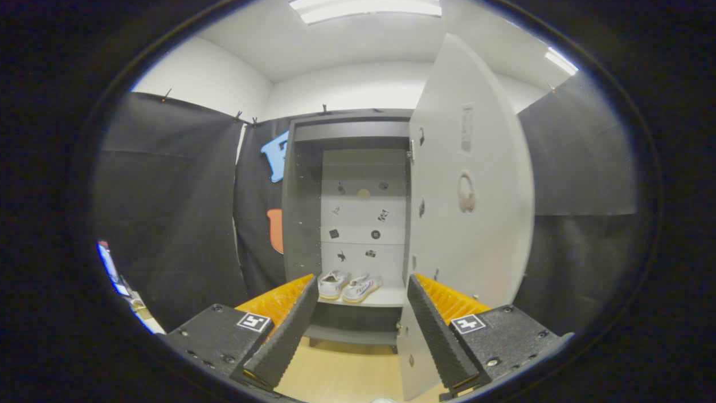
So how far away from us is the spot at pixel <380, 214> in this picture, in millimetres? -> 734 millimetres
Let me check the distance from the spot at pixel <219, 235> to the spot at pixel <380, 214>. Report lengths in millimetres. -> 963 millimetres
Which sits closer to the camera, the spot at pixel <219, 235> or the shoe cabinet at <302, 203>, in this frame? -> the shoe cabinet at <302, 203>
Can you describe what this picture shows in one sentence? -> A fisheye view shows a two-fingered gripper in front of an open grey cabinet with a pair of light-coloured shoes inside, surrounded by black curtains.
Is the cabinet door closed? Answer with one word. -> No
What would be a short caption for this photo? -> Gripper facing an open shoe cabinet
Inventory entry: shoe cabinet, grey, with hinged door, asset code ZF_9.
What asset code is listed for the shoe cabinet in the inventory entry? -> The asset code listed for the shoe cabinet is ZF_9.
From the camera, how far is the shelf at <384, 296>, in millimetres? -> 534 millimetres
